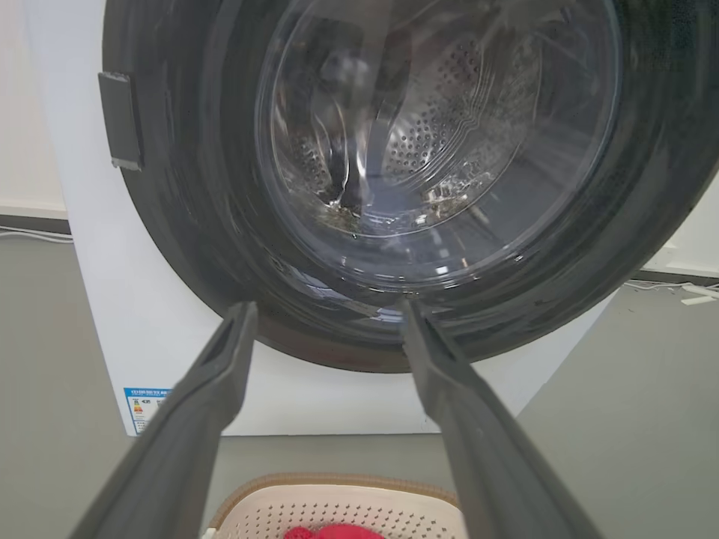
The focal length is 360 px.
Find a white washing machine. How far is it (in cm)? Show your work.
Pixel: (334, 156)
Edge pixels: (69, 217), (684, 217)
Apparent span = 684 - 69 = 615 px
Real span ≈ 53.1 cm
Distance = focal length · real span / apparent span = 360 · 53.1 / 615 = 31.1 cm
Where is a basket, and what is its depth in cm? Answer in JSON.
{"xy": [407, 510], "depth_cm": 36.5}
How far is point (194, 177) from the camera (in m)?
0.27
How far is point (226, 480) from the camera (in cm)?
45.3
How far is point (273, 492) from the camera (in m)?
0.35
